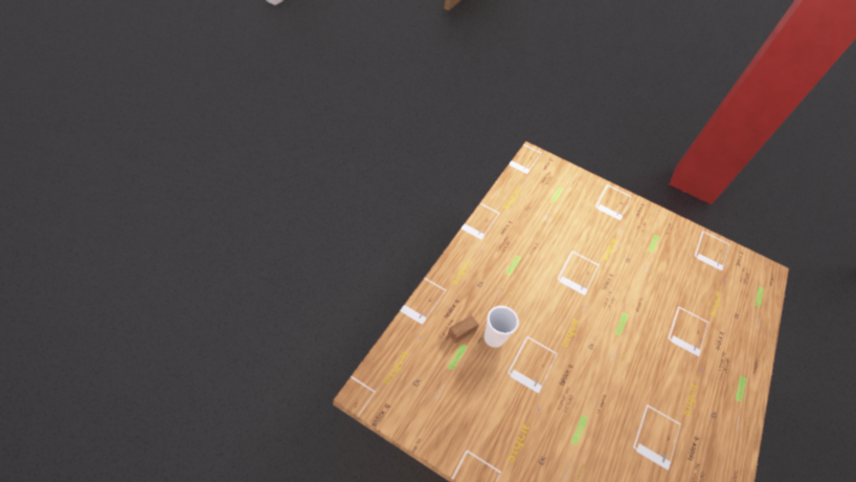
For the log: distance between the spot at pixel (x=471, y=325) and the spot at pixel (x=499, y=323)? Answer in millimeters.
67

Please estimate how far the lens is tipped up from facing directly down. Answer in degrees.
37

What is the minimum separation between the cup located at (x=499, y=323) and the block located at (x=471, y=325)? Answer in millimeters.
17

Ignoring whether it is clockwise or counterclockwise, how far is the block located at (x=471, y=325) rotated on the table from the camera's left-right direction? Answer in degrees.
34

